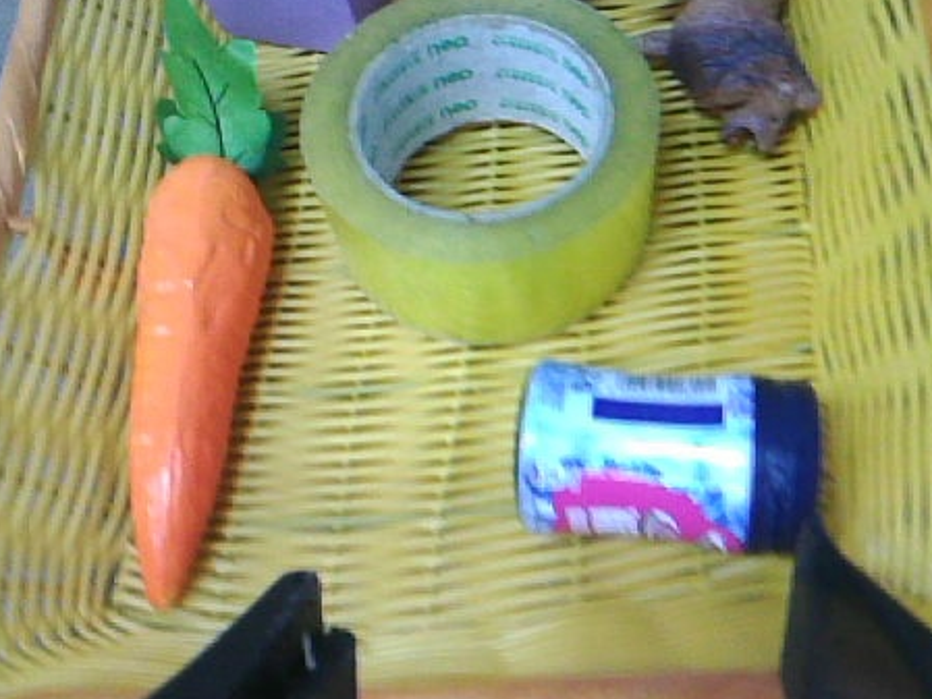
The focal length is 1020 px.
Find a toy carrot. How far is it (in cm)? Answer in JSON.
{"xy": [208, 229], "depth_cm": 32.4}
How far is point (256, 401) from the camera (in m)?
0.333
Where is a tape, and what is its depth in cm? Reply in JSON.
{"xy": [476, 52], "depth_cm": 34.5}
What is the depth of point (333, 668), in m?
0.108
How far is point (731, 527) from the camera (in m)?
0.262
